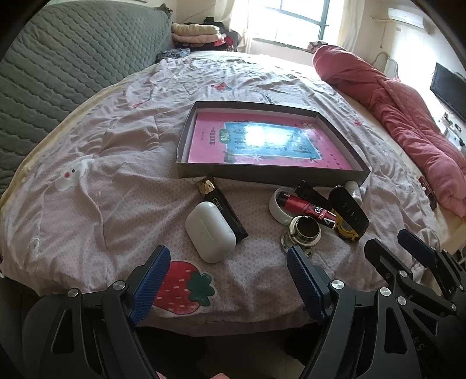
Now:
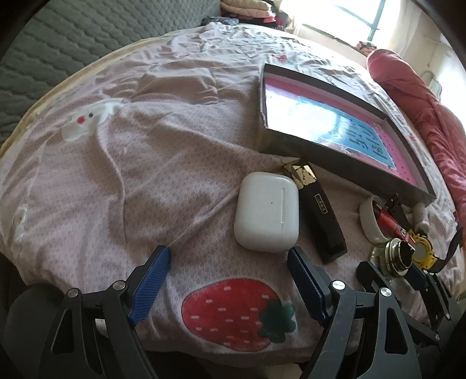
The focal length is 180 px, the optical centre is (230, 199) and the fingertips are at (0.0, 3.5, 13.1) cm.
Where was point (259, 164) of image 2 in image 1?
[178, 187]
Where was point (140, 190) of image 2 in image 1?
[111, 216]
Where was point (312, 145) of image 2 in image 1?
[217, 165]
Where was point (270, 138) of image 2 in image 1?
[182, 169]
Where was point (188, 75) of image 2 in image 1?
[136, 128]
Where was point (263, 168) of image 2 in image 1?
[181, 188]
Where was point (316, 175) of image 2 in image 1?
[218, 185]
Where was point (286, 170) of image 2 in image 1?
[197, 187]
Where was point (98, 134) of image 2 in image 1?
[81, 184]
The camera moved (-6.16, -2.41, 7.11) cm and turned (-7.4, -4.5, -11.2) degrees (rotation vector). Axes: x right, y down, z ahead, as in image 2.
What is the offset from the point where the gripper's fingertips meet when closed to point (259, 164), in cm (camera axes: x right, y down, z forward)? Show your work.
Same point in image 1: (178, 187)
Lens distortion: small
Without the rotation = (178, 187) rotated by (7.4, 4.5, 11.2) degrees = (198, 155)
Disparity in x = 198 - 259 = -61 px
Pixels from centre = 198 - 230 = -32 px
Depth = (focal length * move right - pixels from centre * move ahead) / disparity = (180 * (-6.16) - (-32) * 7.11) / (-61) = (-1108.8 - (-227.52)) / (-61) = -881.28 / (-61) = 14.4 cm
Right of the camera = (x - centre x) * depth / focal length = (259 - 230) * 14.4 / 180 = 2.3 cm
Down from the camera = (y - centre y) * depth / focal length = (164 - 199) * 14.4 / 180 = -2.8 cm
From the fingertips = (right, down, depth) - fingertips = (2.3, -2.8, 14.4) - (0.0, 3.5, 13.1) = (2.3, -6.3, 1.3) cm
Between the fingers? no
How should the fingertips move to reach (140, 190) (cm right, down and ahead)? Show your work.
Same point in image 1: (111, 216)
Lens distortion: large, but it has little effect on this depth
Without the rotation = (111, 216) rotated by (7.4, 4.5, 11.2) degrees = (131, 171)
Disparity in y = 171 - 190 = -19 px
Pixels from centre = 171 - 199 = -28 px
Depth = (focal length * move down - pixels from centre * move ahead) / disparity = (180 * (-2.41) - (-28) * 7.11) / (-19) = (-433.8 - (-199.08)) / (-19) = -234.72 / (-19) = 12.4 cm
Right of the camera ~ -6.7 cm
Down from the camera ~ -0.7 cm
From the fingertips = (right, down, depth) - fingertips = (-6.7, -0.7, 12.4) - (0.0, 3.5, 13.1) = (-6.7, -4.2, -0.7) cm
Between the fingers? no
